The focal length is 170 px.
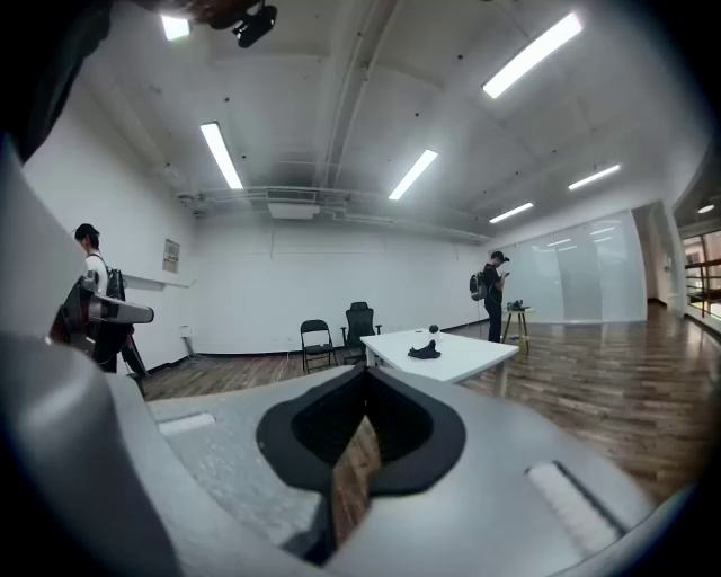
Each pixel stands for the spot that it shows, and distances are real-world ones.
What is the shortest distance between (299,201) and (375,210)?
177.9 cm

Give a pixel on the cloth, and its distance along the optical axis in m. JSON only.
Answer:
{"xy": [424, 352], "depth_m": 0.733}

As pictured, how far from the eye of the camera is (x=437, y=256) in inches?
168.86

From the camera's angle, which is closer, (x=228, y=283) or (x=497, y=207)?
(x=228, y=283)

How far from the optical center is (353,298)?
137.23 inches

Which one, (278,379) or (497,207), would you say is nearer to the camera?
(278,379)

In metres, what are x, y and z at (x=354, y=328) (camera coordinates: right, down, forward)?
(-0.215, 0.723, 2.824)

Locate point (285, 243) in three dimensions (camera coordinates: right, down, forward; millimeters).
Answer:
(-1620, -838, 3134)

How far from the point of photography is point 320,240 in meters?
3.370

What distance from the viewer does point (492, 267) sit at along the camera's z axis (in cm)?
205.7

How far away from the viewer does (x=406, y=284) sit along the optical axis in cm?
390.9

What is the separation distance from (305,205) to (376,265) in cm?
189.0

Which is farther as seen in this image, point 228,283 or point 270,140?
point 228,283

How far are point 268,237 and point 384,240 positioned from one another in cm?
250.2

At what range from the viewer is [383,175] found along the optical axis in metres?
3.048

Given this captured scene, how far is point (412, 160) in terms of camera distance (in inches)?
104.75

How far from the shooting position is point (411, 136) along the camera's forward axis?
2.130 metres

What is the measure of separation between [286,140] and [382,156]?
1.590 meters
